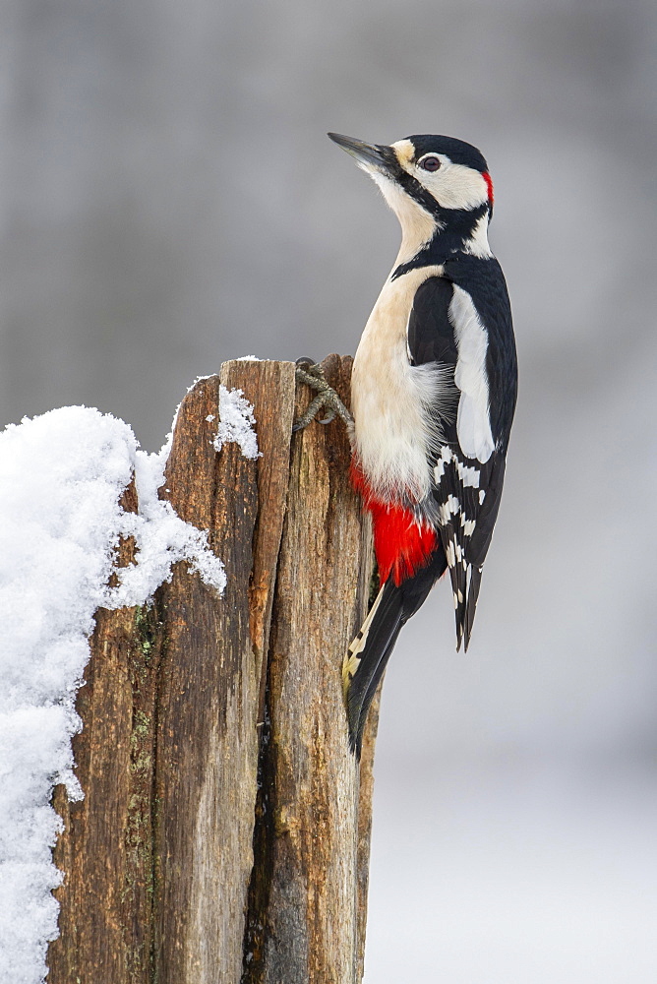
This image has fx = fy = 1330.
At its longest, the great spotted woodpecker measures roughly 0.208m.
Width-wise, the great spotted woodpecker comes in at 0.053m.
